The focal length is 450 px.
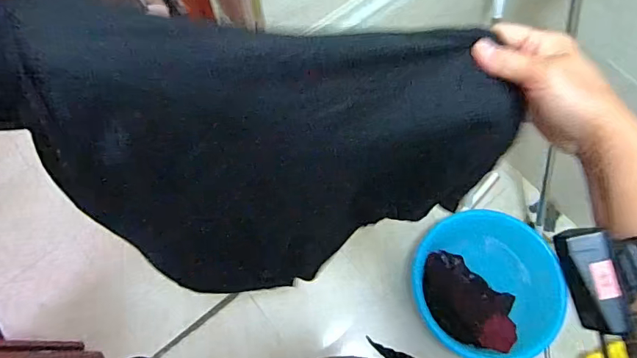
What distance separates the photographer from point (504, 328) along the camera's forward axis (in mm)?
1303

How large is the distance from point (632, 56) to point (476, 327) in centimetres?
82.0

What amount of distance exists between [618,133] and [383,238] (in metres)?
1.120

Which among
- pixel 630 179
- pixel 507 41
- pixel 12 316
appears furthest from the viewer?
pixel 12 316

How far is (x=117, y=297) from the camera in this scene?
1504mm

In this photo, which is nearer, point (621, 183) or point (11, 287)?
point (621, 183)

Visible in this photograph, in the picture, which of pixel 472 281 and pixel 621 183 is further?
pixel 472 281

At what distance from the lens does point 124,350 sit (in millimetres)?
1419

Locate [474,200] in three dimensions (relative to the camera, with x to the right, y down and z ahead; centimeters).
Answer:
(53.0, 7.2, 153.4)

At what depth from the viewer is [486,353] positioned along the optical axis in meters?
1.272

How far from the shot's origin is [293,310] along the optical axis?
4.744 feet

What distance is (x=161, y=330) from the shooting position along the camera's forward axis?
1.407m

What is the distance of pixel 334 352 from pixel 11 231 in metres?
1.065

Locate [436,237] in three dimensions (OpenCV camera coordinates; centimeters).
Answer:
(37.2, 18.3, 143.0)

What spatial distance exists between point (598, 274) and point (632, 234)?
3.7cm

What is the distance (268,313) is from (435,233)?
1.915ft

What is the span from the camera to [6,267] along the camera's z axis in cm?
140.6

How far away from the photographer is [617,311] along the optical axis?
295mm

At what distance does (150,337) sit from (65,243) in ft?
1.360

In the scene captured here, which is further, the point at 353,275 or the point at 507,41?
the point at 353,275

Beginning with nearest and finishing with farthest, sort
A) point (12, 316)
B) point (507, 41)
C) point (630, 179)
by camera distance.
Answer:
point (630, 179), point (507, 41), point (12, 316)

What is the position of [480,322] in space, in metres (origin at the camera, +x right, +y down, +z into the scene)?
(0.476, 0.421, 1.331)

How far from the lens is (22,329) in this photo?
1.371 meters
